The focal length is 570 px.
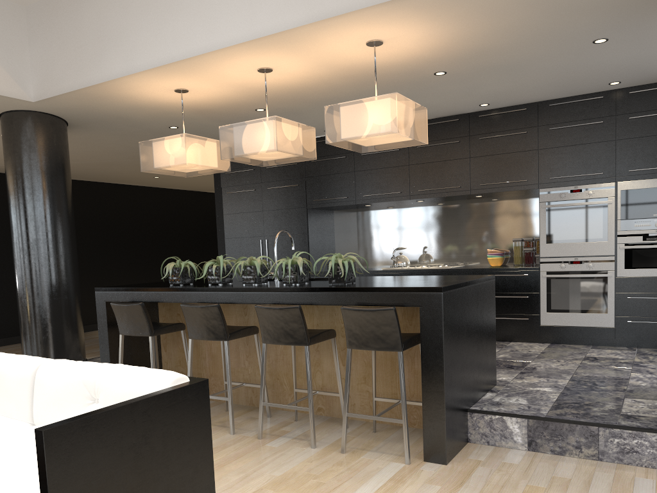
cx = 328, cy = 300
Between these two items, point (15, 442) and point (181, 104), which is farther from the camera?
point (181, 104)

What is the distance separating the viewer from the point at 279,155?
14.8 feet

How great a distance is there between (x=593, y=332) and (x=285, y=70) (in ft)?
12.9

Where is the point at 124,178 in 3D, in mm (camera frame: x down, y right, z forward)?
(-2205, -3695, 10242)

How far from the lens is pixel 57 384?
9.23ft

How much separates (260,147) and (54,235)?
2.62 meters

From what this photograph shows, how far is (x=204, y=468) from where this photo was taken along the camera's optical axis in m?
2.58

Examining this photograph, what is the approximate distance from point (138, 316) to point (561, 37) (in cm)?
377

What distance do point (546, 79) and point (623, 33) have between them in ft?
3.55

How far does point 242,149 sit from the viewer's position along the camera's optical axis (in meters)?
4.30

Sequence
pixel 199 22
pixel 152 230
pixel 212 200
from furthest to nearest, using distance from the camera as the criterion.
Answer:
pixel 212 200, pixel 152 230, pixel 199 22

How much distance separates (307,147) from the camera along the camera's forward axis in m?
4.48

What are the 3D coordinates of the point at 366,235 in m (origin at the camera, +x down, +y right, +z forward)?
(-0.88, 0.51, 7.72)

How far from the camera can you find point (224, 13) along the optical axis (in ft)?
12.8

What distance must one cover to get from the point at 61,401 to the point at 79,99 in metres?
3.34

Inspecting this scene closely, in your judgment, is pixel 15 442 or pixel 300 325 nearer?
pixel 15 442

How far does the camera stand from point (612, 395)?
3.94m

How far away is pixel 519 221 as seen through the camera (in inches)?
263

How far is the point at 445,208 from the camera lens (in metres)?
7.12

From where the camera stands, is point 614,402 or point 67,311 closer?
point 614,402

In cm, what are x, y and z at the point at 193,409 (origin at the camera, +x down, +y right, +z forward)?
(48, -60, 251)

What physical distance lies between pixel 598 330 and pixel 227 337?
3.82 meters

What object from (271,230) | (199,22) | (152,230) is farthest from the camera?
(152,230)
